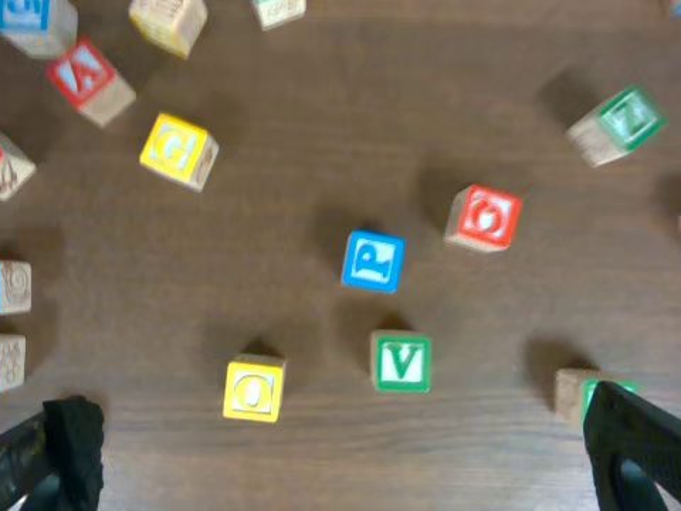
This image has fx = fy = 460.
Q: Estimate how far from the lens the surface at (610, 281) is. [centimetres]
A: 30 centimetres.
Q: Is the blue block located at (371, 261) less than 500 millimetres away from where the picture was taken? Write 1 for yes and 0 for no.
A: 1
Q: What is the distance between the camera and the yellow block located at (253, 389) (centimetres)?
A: 26 centimetres.
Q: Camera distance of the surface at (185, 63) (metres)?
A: 0.30 metres.
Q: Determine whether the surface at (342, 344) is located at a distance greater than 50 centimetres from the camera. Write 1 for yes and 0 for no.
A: 0
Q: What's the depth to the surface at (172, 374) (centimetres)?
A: 28 centimetres.
